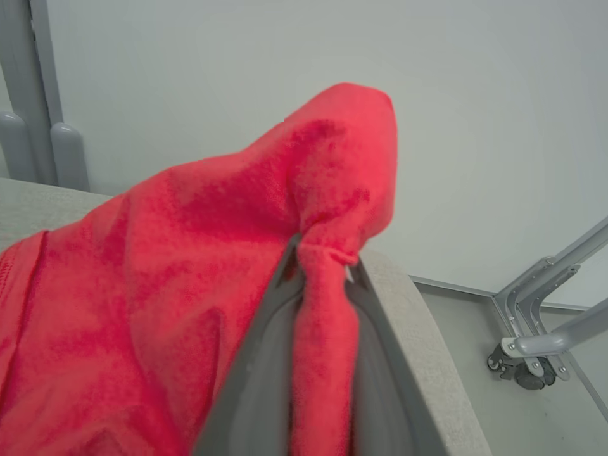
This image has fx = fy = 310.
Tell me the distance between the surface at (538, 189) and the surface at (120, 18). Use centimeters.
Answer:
Roughly 71.0 centimeters.
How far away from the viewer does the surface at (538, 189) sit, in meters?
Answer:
Around 0.562 meters.
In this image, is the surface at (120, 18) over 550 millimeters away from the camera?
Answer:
no
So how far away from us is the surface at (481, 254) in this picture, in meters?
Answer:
It's roughly 0.704 meters from the lens.
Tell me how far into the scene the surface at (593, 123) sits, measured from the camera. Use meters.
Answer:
It's about 0.462 meters away.
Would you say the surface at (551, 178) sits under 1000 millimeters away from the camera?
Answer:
yes
